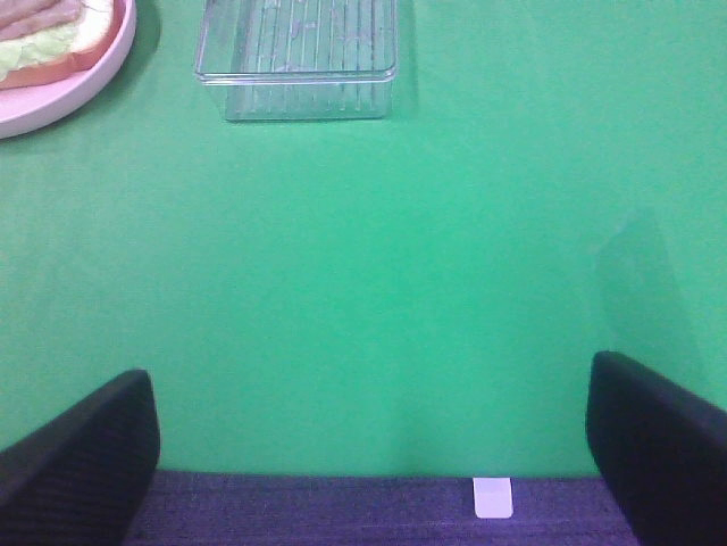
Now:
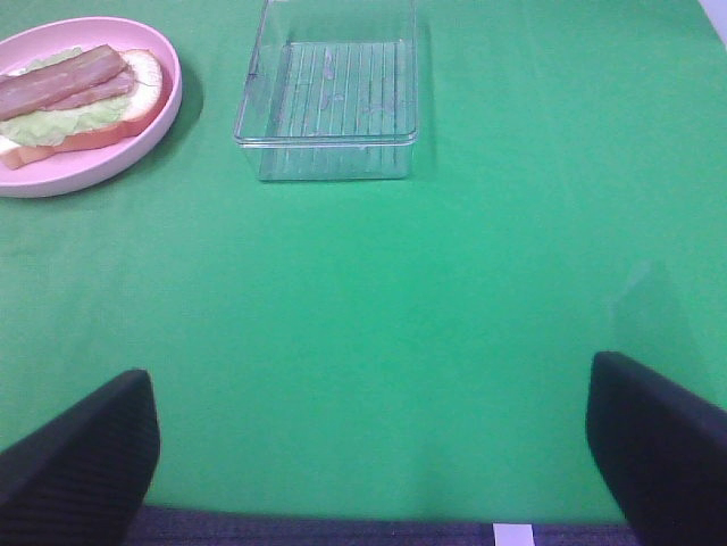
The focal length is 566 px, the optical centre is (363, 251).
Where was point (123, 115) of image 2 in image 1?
[71, 46]
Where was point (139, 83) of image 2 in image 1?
[87, 8]
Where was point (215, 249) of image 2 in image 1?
[182, 198]
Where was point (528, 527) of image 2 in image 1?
[507, 479]
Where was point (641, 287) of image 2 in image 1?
[627, 234]
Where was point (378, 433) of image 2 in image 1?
[358, 391]
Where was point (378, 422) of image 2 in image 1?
[358, 380]
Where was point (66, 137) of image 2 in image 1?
[10, 71]
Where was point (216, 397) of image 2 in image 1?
[191, 357]
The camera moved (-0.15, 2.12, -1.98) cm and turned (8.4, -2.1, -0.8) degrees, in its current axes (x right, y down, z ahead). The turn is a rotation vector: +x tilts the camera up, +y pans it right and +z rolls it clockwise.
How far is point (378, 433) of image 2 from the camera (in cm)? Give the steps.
Match in image 1: (358, 391)
Lens distortion: small
Corrected for the turn = (358, 391) rotated by (-8.4, 2.1, 0.8) degrees = (376, 483)
Disparity in y = 483 - 433 = 50 px
Pixels from centre = 483 - 251 = 232 px
Depth = (focal length * move down - pixels from centre * move ahead) / disparity = (566 * 2.12 - 232 * (-1.98)) / 50 = (1199.92 - (-459.36)) / 50 = 1659.28 / 50 = 33.2 cm
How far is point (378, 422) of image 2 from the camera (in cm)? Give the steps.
Match in image 1: (358, 380)
Lens distortion: small
Corrected for the turn = (358, 380) rotated by (-8.4, 2.1, 0.8) degrees = (377, 471)
Disparity in y = 471 - 422 = 49 px
Pixels from centre = 471 - 251 = 220 px
Depth = (focal length * move down - pixels from centre * move ahead) / disparity = (566 * 2.12 - 220 * (-1.98)) / 49 = (1199.92 - (-435.6)) / 49 = 1635.52 / 49 = 33.4 cm
